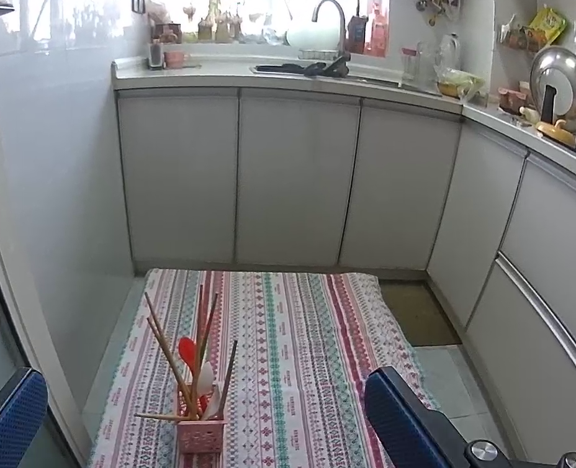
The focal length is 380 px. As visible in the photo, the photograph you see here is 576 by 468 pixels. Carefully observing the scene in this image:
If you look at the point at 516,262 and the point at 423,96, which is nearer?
the point at 516,262

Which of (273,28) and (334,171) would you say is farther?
(273,28)

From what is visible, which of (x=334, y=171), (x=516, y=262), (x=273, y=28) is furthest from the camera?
(x=273, y=28)

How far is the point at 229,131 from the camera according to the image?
122.1 cm

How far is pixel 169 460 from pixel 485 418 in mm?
998

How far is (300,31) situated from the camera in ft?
4.619

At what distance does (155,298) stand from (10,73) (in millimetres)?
597

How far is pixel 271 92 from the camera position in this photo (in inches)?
46.34

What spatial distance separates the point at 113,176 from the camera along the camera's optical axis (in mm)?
1145

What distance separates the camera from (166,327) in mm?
779

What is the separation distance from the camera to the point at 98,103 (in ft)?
3.151

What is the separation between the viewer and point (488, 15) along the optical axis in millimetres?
1349

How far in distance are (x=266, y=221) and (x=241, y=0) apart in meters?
1.079

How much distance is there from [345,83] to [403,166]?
373mm

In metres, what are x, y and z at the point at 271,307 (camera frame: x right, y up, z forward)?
(-0.037, -0.172, 0.885)

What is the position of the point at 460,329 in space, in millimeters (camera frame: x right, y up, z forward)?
(651, -333, 1281)

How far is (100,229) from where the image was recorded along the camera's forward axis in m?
1.038

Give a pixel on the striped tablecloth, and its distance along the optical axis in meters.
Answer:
(282, 431), 0.587 meters
